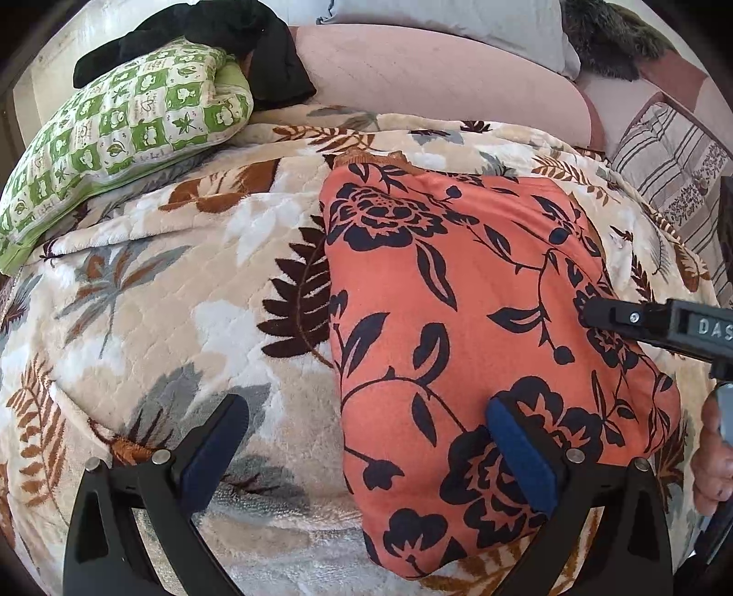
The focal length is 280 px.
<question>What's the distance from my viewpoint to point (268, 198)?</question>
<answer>9.1 in.</answer>
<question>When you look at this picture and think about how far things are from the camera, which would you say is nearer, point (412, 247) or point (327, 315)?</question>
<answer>Point (412, 247).</answer>
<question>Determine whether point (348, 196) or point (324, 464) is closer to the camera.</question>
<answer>Point (324, 464).</answer>
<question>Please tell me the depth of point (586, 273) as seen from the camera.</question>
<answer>6.1 in.</answer>
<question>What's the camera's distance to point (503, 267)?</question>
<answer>5.4 in.</answer>
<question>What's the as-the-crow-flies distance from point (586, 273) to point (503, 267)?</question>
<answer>3.4 in.</answer>
